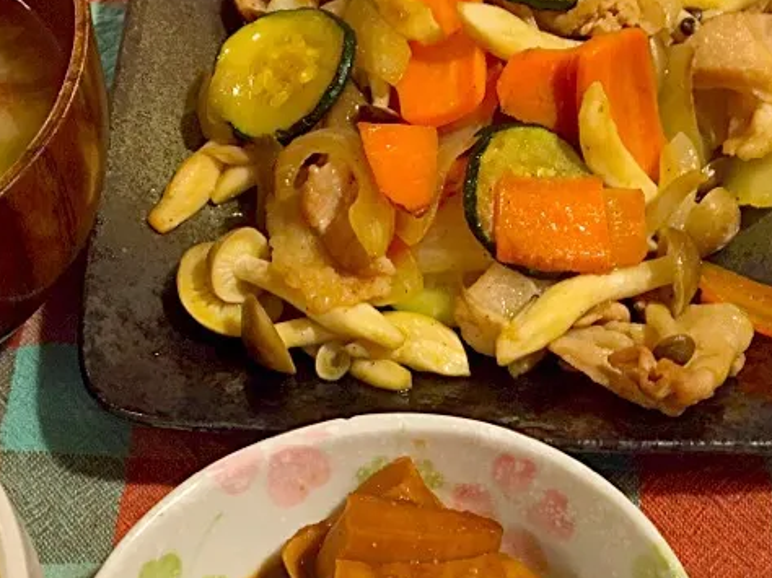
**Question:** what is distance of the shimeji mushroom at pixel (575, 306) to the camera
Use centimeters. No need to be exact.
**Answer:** about 42 cm

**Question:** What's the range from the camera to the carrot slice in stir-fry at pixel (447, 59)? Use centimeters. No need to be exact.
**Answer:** about 44 cm

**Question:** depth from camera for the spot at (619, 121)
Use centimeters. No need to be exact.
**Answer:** about 44 cm

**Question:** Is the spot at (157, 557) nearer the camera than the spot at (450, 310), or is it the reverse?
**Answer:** the spot at (157, 557)

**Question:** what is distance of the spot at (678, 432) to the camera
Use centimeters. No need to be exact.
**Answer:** about 41 cm

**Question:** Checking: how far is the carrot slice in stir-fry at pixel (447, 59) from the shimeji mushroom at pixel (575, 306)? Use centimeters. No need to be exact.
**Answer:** about 7 cm

